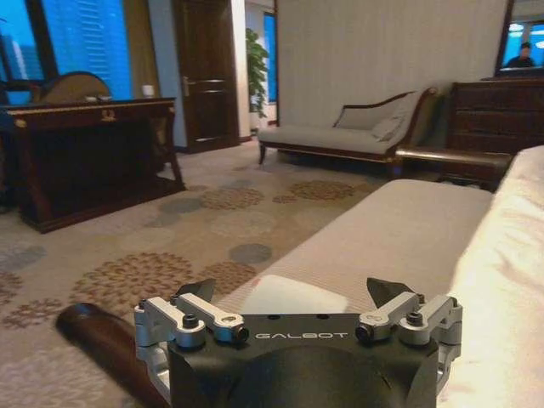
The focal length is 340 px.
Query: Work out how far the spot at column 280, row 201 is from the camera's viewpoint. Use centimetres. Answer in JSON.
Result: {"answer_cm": 259.5}
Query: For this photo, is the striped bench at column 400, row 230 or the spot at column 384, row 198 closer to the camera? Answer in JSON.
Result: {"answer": "striped bench at column 400, row 230"}
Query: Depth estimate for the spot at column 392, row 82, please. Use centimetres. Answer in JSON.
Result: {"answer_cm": 333.8}
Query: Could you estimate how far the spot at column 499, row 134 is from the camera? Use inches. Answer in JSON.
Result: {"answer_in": 101.8}
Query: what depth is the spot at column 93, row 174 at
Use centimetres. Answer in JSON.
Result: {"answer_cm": 263.1}
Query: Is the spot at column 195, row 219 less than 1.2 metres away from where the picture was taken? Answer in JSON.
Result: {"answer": false}
